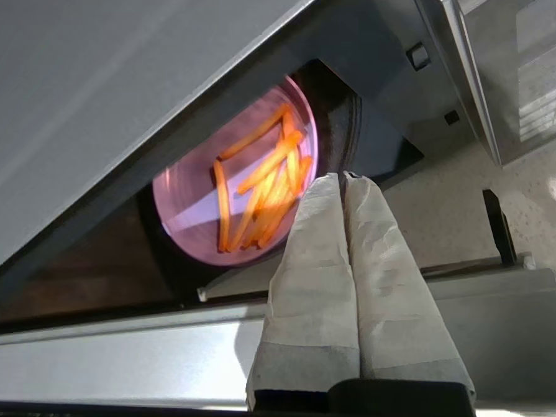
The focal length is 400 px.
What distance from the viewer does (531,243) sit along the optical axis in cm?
31.0

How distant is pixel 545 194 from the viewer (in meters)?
0.307

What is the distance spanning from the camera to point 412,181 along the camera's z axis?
0.371 meters

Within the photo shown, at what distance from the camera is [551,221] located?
30.3cm

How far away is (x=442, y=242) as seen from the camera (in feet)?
1.210

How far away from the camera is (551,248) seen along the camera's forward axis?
0.991 feet
